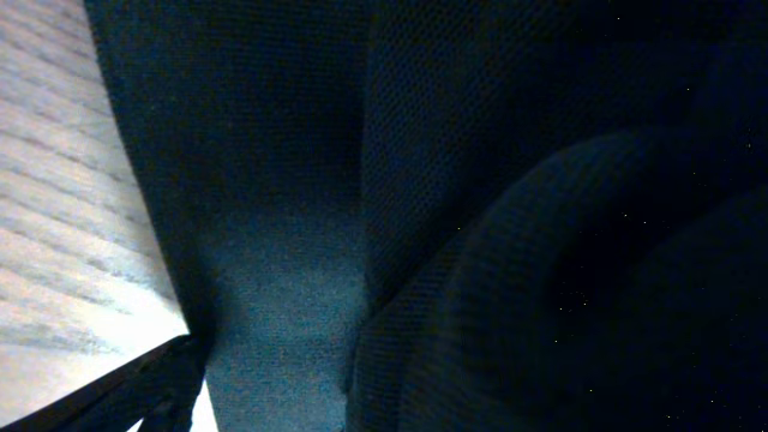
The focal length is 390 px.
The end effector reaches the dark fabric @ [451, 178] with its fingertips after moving 1.4cm to the right, 4.4cm up and 0.4cm forward.
